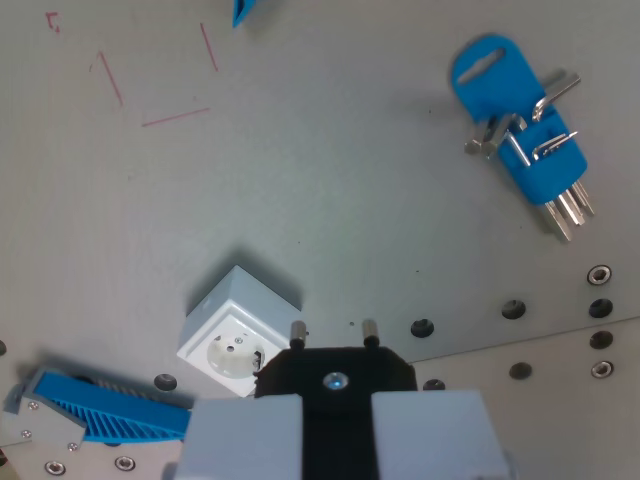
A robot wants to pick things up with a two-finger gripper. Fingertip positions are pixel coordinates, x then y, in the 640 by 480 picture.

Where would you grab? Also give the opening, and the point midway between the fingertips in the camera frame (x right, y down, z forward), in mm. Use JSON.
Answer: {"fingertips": [[499, 193], [584, 118]], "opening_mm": 69, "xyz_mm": [144, -65, 405]}

